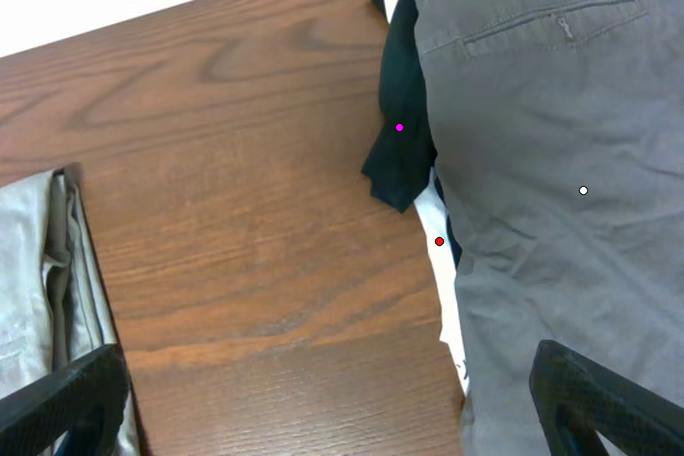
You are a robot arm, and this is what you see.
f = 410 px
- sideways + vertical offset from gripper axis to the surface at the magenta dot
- The alignment correction needed for the surface at the magenta dot in the tool frame is 2.2 in right and 0.4 in up.
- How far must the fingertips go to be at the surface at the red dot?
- Distance from the claw tips to the surface at the red dot is estimated at 8.4 in.
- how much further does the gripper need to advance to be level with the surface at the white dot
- The remaining forward travel before the fingers are even with the surface at the white dot is 6.9 in.
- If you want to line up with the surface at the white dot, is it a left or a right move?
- Horizontally, the surface at the white dot is offset from the gripper to the right.
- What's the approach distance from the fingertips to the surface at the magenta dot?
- The axial distance from the jaws to the surface at the magenta dot is 9.7 in.
